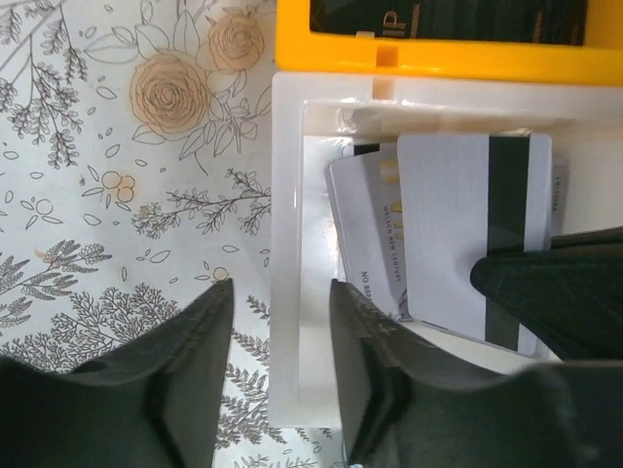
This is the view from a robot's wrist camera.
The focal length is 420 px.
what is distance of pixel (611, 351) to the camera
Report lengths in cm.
around 13.4 centimeters

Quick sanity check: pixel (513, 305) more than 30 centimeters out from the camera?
nope

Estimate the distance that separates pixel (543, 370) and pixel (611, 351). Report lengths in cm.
around 12.8 centimeters

